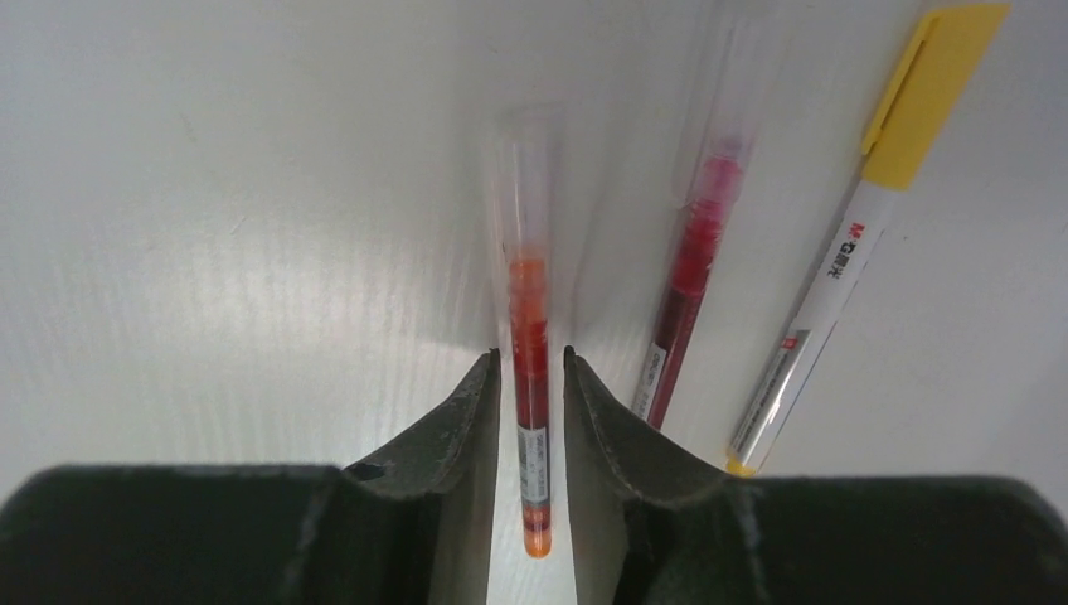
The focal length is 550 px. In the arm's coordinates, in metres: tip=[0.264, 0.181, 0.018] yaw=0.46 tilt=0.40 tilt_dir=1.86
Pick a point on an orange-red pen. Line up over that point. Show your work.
Orange-red pen: at (528, 328)
Spot straight below the gripper: (532, 360)
Offset right in the picture ≈ -0.001 m
Offset up in the picture ≈ 0.009 m
Picture right, in the arm's axes = (cos(yaw), sin(yaw)) = (cos(0.46), sin(0.46)) = (0.896, 0.444)
Picture up, in the arm's axes = (-sin(yaw), cos(yaw)) = (-0.444, 0.896)
Move = offset right × picture right + offset up × picture up = -0.001 × (0.896, 0.444) + 0.009 × (-0.444, 0.896) = (-0.005, 0.008) m
Target = tip + move = (0.264, 0.181) + (-0.005, 0.008) = (0.259, 0.189) m
Length of the move = √((-0.005)² + 0.008²) = 0.009 m
Lined up already (within 0.02 m)? 0.009 < 0.02, so yes
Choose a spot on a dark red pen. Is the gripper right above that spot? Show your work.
Dark red pen: at (690, 276)
Spot straight below the gripper: (532, 360)
Offset right in the picture ≈ 0.042 m
Offset up in the picture ≈ 0.024 m
Picture right, in the arm's axes = (cos(yaw), sin(yaw)) = (cos(0.46), sin(0.46)) = (0.896, 0.444)
Picture up, in the arm's axes = (-sin(yaw), cos(yaw)) = (-0.444, 0.896)
Move = offset right × picture right + offset up × picture up = 0.042 × (0.896, 0.444) + 0.024 × (-0.444, 0.896) = (0.027, 0.040) m
Target = tip + move = (0.264, 0.181) + (0.027, 0.040) = (0.291, 0.221) m
Length of the move = √(0.027² + 0.040²) = 0.048 m
Lined up (within 0.02 m)? 0.048 ≥ 0.02, so no
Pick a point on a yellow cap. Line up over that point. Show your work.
Yellow cap: at (932, 76)
Spot straight below the gripper: (532, 360)
Offset right in the picture ≈ 0.093 m
Offset up in the picture ≈ 0.073 m
Picture right, in the arm's axes = (cos(yaw), sin(yaw)) = (cos(0.46), sin(0.46)) = (0.896, 0.444)
Picture up, in the arm's axes = (-sin(yaw), cos(yaw)) = (-0.444, 0.896)
Move = offset right × picture right + offset up × picture up = 0.093 × (0.896, 0.444) + 0.073 × (-0.444, 0.896) = (0.051, 0.107) m
Target = tip + move = (0.264, 0.181) + (0.051, 0.107) = (0.315, 0.288) m
Length of the move = √(0.051² + 0.107²) = 0.119 m
Lined up already (within 0.02 m)? 0.119 ≥ 0.02, so no
